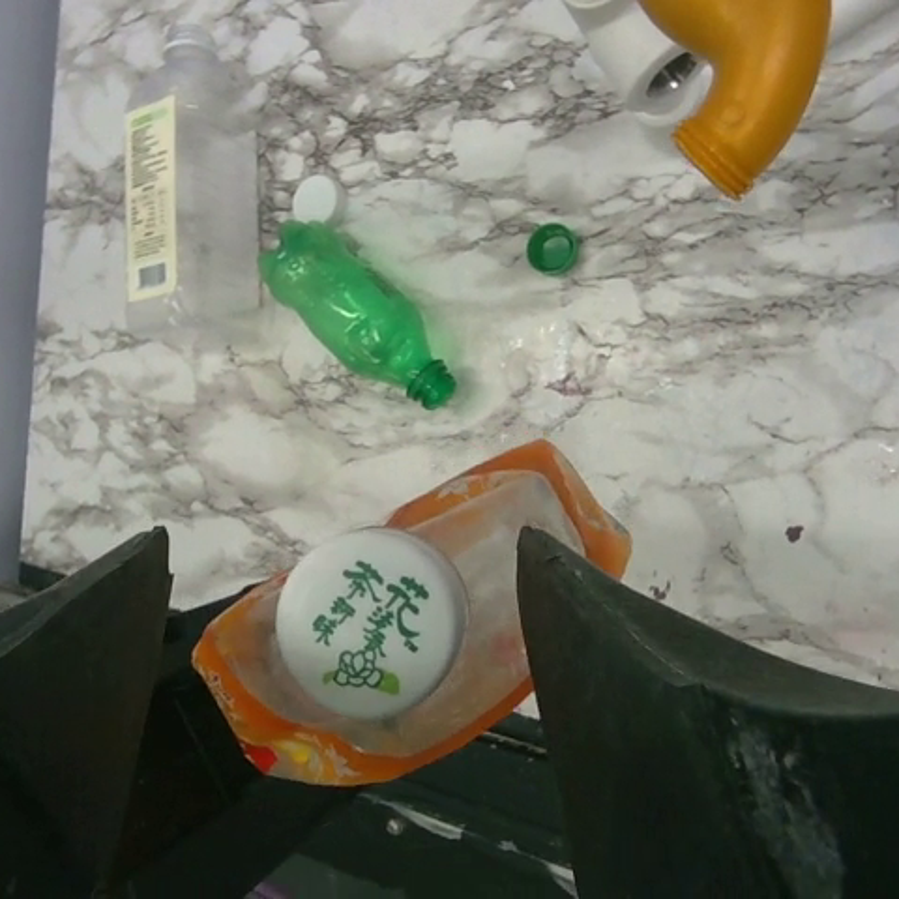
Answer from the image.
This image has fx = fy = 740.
**Question:** If the image gets a direction arrow showing which way the gripper must move to reach the orange tap, does it point left or right?
**Answer:** Right.

**Question:** If a divider were set up midway between the orange tap and the small white cap @ (373, 607), which compartment would the orange tap end up in, from the camera's view: left or right?
**Answer:** Right.

